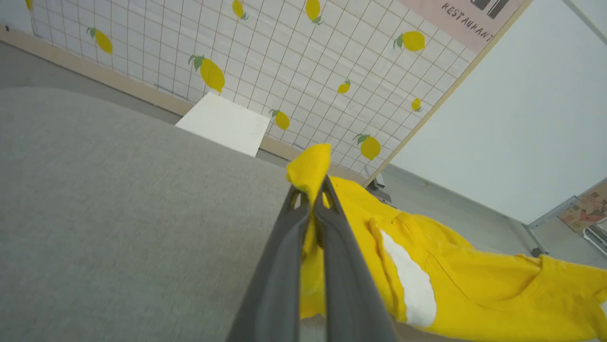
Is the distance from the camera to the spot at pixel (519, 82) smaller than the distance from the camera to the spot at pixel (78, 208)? no
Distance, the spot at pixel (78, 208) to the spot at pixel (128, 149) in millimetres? 79
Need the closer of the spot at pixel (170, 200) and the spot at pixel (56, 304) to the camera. spot at pixel (56, 304)
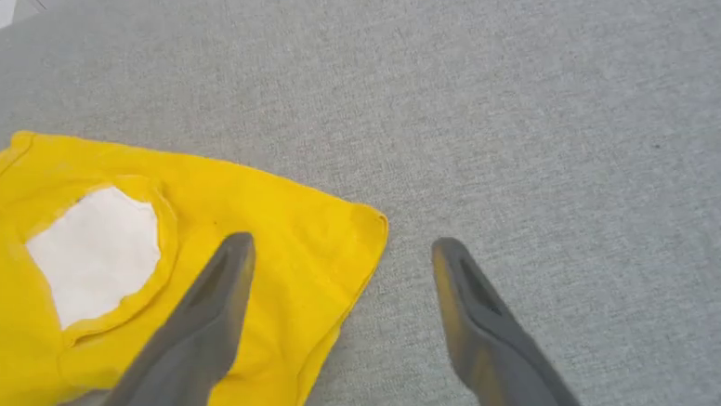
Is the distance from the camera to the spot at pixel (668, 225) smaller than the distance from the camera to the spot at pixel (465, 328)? no
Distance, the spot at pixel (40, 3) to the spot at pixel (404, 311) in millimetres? 929
